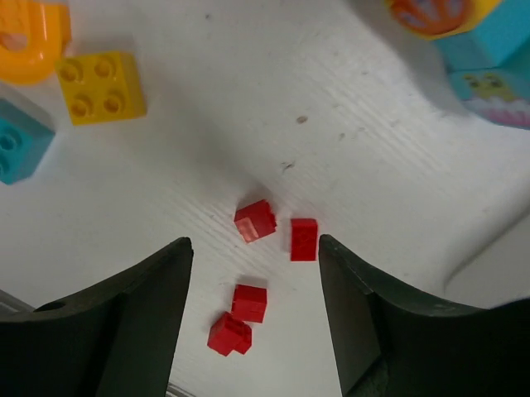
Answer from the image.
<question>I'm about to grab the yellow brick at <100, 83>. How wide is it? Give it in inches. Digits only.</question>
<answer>1.4</answer>
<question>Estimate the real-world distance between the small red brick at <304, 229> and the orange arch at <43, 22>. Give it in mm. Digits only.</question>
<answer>169</answer>
